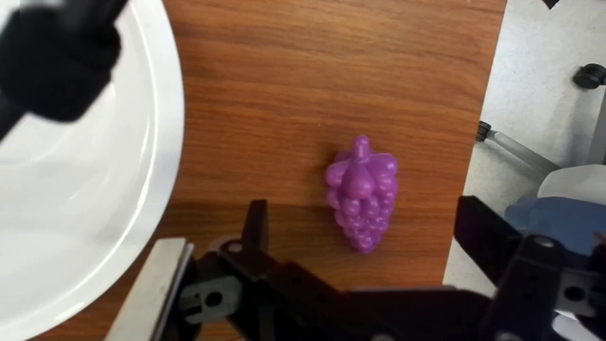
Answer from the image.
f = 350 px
**Question:** Camera distance of the surface at (72, 142)?
**Answer:** 186 mm

**Question:** What distance is the grapes at (361, 194) from the camera at?
**Answer:** 183 mm

**Question:** Is it the case that the surface at (145, 227) is closer to the camera than the surface at (173, 200)?
**Answer:** yep

**Question:** If I'm looking through this camera, how far away is the surface at (238, 170)?
**Answer:** 212 mm

**Question:** What's the distance to the surface at (404, 172) from the camera position?
**Answer:** 229 mm

**Question:** How much distance separates the camera from the surface at (442, 95)?
**Answer:** 221 mm

